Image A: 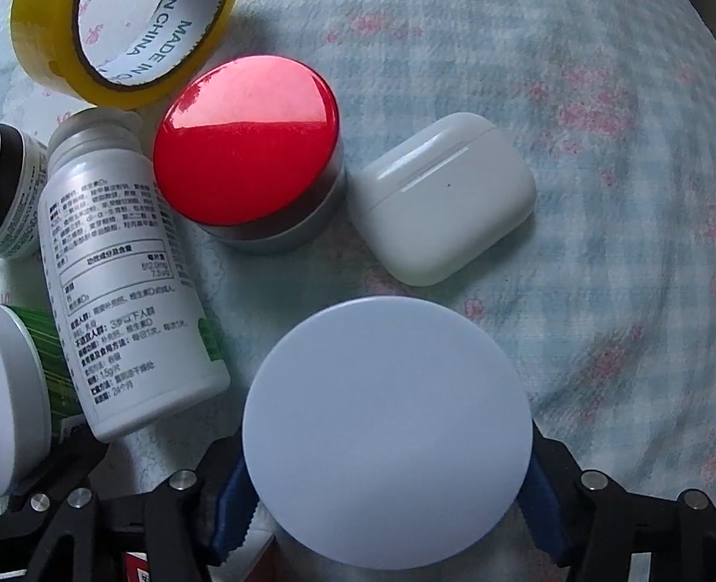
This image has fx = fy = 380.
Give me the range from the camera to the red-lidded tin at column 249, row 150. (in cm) 8.8 cm
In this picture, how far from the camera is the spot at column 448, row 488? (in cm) 7.4 cm
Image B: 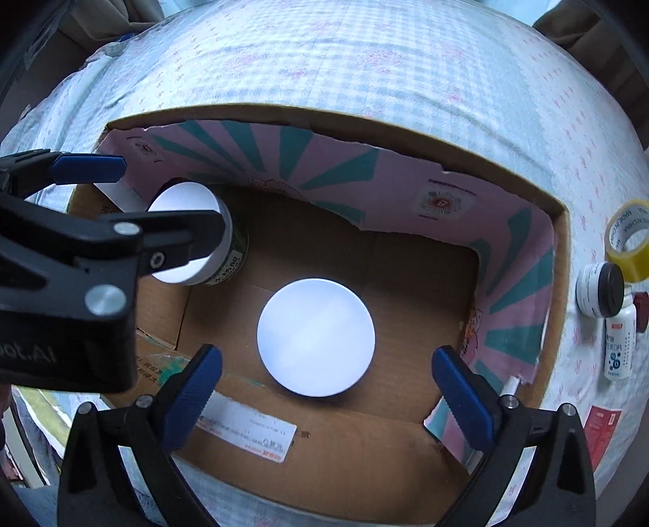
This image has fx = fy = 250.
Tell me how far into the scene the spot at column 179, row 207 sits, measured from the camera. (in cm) 13.6 cm
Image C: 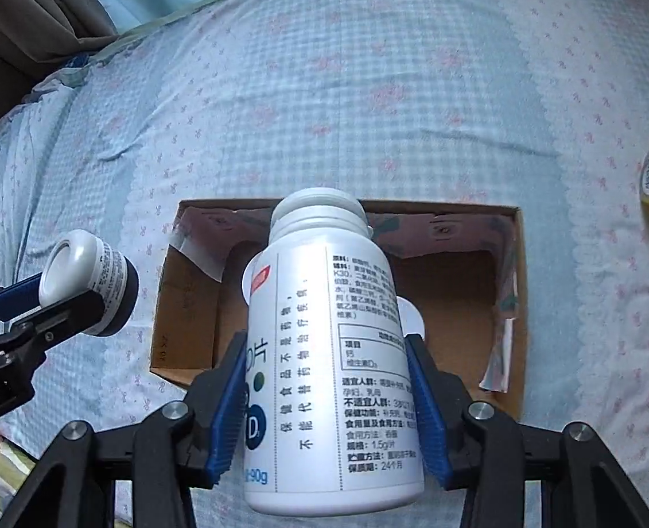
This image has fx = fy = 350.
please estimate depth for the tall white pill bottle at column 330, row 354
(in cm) 7.4 cm
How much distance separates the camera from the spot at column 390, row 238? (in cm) 30.9 cm
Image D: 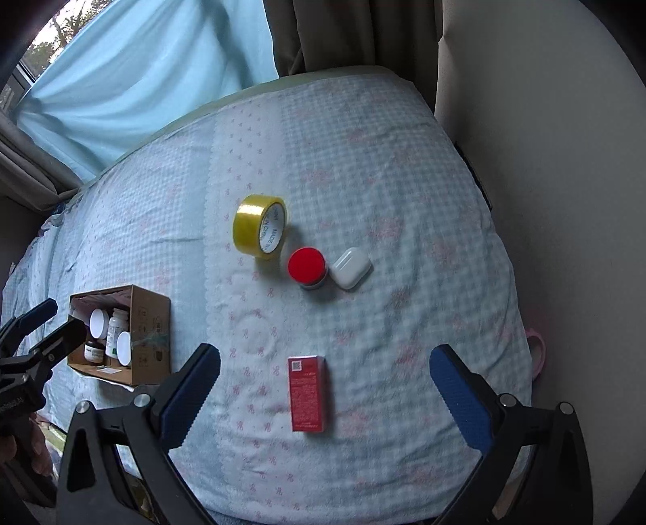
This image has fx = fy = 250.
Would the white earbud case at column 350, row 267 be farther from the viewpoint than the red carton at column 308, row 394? Yes
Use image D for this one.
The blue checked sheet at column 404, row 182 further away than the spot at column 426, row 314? Yes
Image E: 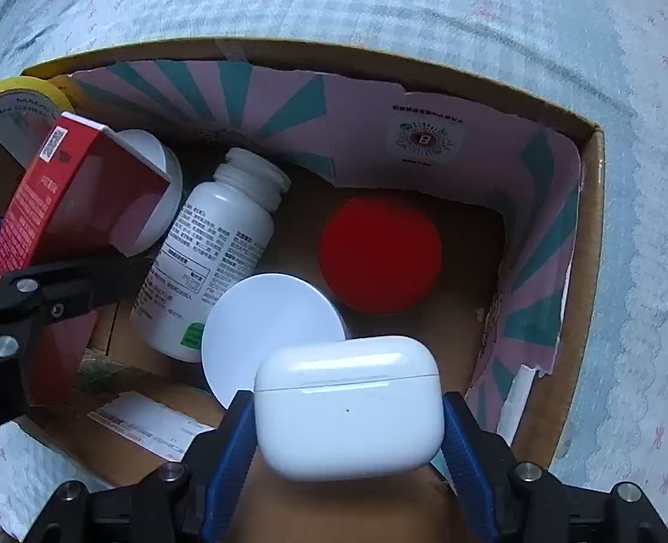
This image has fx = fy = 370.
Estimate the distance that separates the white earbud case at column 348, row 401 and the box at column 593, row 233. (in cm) 8.6 cm
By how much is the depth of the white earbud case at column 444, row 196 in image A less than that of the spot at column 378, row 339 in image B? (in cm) 5.9 cm
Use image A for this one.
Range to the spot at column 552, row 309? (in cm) 11.4 cm
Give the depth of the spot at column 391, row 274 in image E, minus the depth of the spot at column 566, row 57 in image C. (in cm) -18.5 cm
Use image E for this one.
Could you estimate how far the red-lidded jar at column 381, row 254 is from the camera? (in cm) 14.8 cm
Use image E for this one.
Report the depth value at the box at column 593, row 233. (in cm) 8.7 cm
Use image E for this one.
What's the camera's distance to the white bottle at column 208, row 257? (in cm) 16.0 cm
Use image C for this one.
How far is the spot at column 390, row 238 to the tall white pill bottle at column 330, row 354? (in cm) 24.6 cm
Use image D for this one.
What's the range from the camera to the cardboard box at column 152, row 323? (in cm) 34.7 cm
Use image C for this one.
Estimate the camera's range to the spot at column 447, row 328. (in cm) 31.7 cm
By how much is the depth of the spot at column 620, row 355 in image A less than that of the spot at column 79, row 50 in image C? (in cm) 58.2 cm
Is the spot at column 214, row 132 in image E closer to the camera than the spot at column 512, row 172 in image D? Yes
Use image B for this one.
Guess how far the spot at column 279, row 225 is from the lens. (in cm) 18.0 cm
